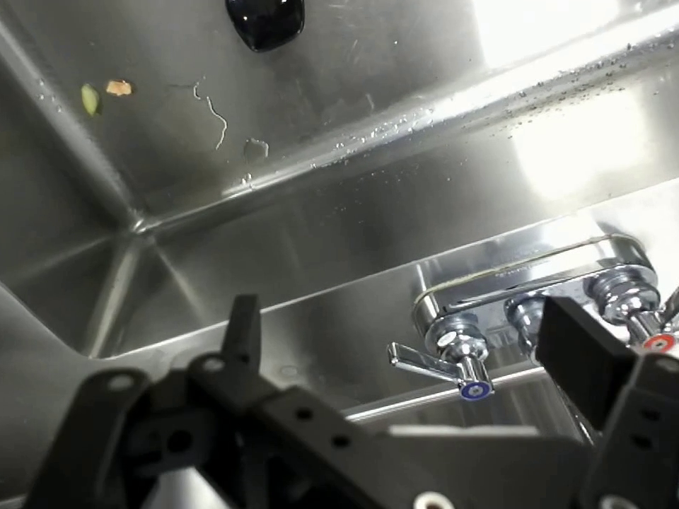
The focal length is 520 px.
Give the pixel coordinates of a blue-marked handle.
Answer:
[470, 367]

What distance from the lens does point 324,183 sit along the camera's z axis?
44.8cm

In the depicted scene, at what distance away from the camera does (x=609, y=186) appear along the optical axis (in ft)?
1.080

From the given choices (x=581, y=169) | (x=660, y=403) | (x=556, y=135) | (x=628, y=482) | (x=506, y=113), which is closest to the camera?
(x=628, y=482)

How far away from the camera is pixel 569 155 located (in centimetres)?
36.6

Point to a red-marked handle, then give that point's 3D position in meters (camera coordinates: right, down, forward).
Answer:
(639, 317), at (0.171, 0.036, 0.311)

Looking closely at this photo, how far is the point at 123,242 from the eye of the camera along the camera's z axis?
17.78 inches

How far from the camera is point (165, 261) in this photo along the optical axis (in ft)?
1.440

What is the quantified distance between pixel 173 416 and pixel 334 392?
0.303 meters

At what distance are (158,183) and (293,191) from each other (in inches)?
4.88

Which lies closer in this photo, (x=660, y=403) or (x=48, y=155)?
(x=660, y=403)

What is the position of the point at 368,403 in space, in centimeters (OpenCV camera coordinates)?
(2.3, 11.8, 41.4)

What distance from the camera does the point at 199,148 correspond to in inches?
17.40

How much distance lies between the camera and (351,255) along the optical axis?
361mm

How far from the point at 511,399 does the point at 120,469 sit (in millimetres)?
395

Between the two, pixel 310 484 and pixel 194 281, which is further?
pixel 194 281

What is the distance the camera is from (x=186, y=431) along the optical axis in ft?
0.366

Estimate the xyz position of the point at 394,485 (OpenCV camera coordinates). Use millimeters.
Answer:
(8, 32, 73)

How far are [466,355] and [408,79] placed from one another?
0.733ft
